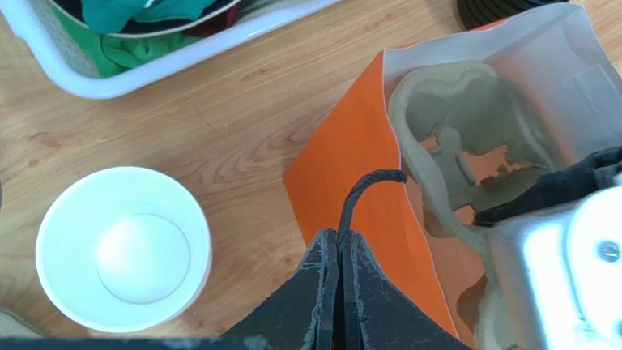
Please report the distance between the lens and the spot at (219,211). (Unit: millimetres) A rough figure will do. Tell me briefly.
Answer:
Maybe 458 mm.
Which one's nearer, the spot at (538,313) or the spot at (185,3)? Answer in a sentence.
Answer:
The nearer one is the spot at (538,313).
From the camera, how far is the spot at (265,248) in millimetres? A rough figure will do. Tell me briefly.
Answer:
Roughly 459 mm.
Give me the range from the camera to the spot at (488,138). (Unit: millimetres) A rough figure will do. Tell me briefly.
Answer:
Estimated at 304 mm.
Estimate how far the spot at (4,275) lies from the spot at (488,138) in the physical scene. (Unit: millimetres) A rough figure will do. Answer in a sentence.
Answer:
I get 370 mm.
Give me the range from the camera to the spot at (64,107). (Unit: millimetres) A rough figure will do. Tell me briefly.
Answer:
Roughly 449 mm.
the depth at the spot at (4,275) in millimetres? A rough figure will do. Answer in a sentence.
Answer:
I'd estimate 414 mm.
